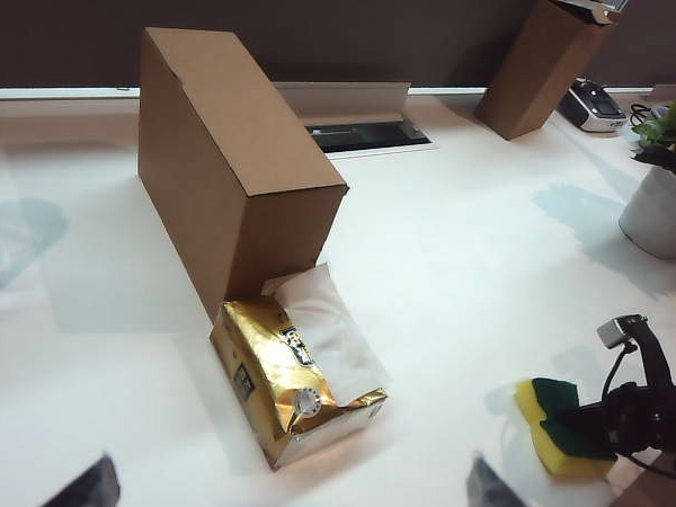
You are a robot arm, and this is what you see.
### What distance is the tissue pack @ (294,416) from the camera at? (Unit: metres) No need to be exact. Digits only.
0.39

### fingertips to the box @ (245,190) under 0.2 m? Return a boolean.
false

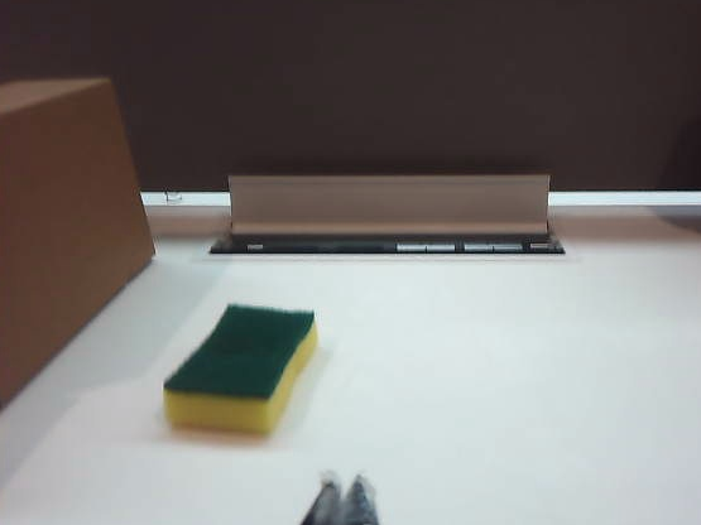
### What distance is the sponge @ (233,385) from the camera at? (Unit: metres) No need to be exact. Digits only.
0.36

